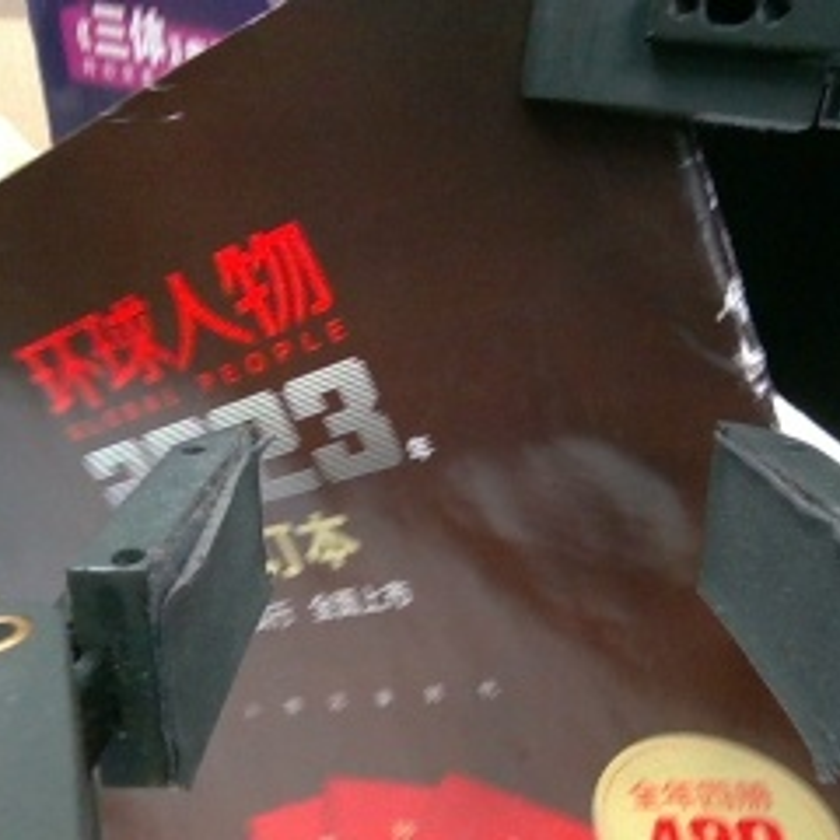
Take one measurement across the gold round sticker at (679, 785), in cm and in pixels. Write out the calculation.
Real size ≈ 3.9 cm
Opposite edges: (596, 785), (810, 785)
Size in pixels = 810 − 596 = 214 px
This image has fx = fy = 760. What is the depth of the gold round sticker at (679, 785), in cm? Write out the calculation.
Depth = focal length × real size ÷ size in pixels = 760 × 3.9 ÷ 214 = 13.9 cm
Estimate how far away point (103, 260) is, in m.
0.150
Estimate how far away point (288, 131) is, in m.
0.133
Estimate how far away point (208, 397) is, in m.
0.154
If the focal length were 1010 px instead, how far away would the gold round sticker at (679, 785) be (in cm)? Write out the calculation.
Depth = focal length × real size ÷ size in pixels = 1010 × 3.9 ÷ 214 = 18.4 cm
